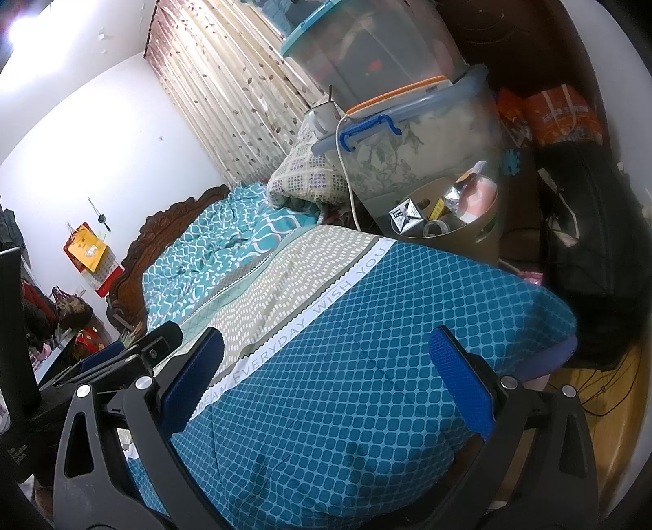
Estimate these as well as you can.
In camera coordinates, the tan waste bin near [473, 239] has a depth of 342mm.
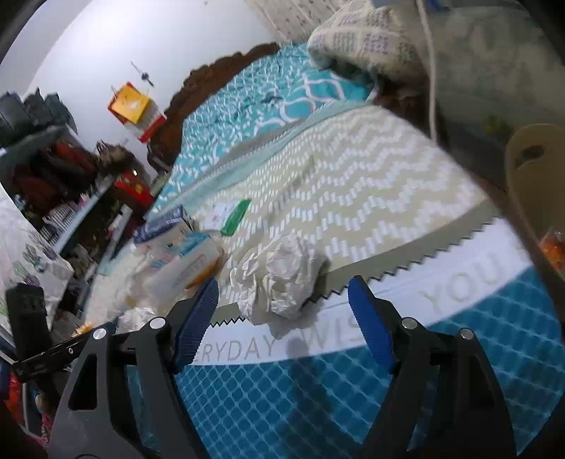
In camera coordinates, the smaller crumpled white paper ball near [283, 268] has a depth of 147mm.
